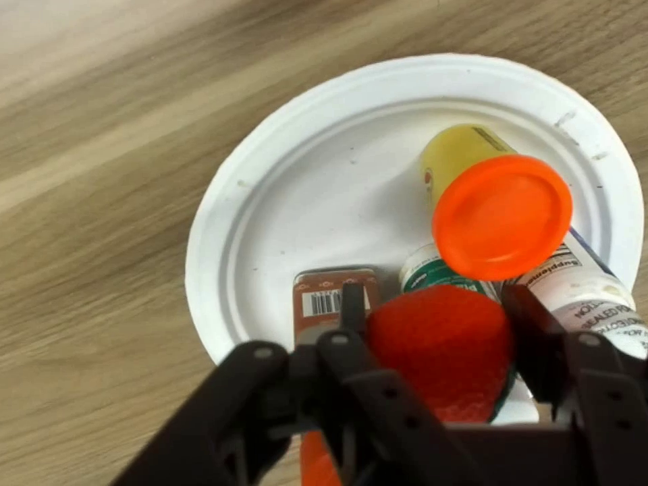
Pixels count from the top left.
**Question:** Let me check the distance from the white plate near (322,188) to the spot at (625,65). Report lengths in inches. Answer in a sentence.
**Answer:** It's about 5.5 inches.

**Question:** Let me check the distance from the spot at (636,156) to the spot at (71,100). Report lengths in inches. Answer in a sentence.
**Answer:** It's about 9.9 inches.

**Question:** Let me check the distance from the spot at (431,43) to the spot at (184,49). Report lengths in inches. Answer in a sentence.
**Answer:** It's about 3.8 inches.

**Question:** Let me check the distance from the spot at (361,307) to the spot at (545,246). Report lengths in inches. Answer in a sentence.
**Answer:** It's about 3.4 inches.

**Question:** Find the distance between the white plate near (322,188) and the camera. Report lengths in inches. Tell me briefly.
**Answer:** 8.9 inches.

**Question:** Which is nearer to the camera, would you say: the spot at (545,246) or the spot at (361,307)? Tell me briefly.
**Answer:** Going with the spot at (361,307).

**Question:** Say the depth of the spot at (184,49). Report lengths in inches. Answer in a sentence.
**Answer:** I'd estimate 7.7 inches.

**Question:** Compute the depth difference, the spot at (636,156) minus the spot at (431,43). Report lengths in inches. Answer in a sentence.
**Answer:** The spot at (636,156) is farther by 1.2 inches.

